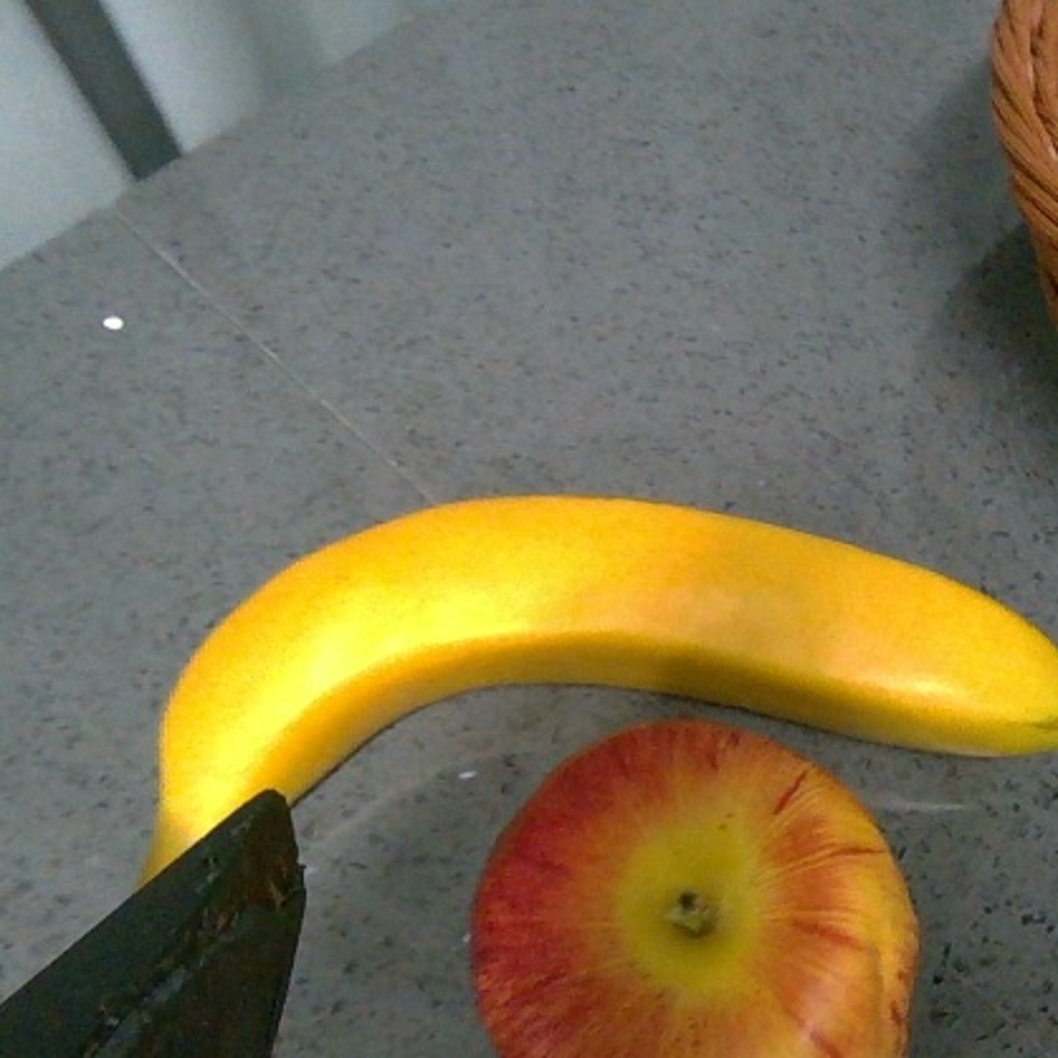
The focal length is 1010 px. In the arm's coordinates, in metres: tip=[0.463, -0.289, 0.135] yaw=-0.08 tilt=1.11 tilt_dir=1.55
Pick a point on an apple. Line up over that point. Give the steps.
Apple: pixel (697, 947)
Going straight down, the gripper lands at: (702, 926)
Error right in the picture ≈ -0.001 m
Error up in the picture ≈ -0.003 m
Picture right, in the arm's axes = (cos(yaw), sin(yaw)) = (cos(-0.08), sin(-0.08)) = (0.997, -0.080)
Picture up, in the arm's axes = (-sin(yaw), cos(yaw)) = (0.080, 0.997)
Move = error right · picture right + error up · picture up = -0.001 · (0.997, -0.080) + (-0.003) · (0.080, 0.997) = (-0.001, -0.003) m
Target = tip + move = (0.463, -0.289) + (-0.001, -0.003) = (0.462, -0.292) m
Distance to move = √((-0.001)² + (-0.003)²) = 0.003 m
Lined up before the move (within 0.02 m)? 0.003 < 0.02, so yes
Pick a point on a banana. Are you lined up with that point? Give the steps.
Banana: pixel (611, 616)
Going straight down, the gripper lands at: (702, 926)
Error right in the picture ≈ -0.015 m
Error up in the picture ≈ 0.068 m
Picture right, in the arm's axes = (cos(yaw), sin(yaw)) = (cos(-0.08), sin(-0.08)) = (0.997, -0.080)
Picture up, in the arm's axes = (-sin(yaw), cos(yaw)) = (0.080, 0.997)
Move = error right · picture right + error up · picture up = -0.015 · (0.997, -0.080) + 0.068 · (0.080, 0.997) = (-0.010, 0.069) m
Target = tip + move = (0.463, -0.289) + (-0.010, 0.069) = (0.453, -0.220) m
Distance to move = √((-0.010)² + 0.069²) = 0.070 m
Lined up (within 0.02 m)? 0.070 ≥ 0.02, so no
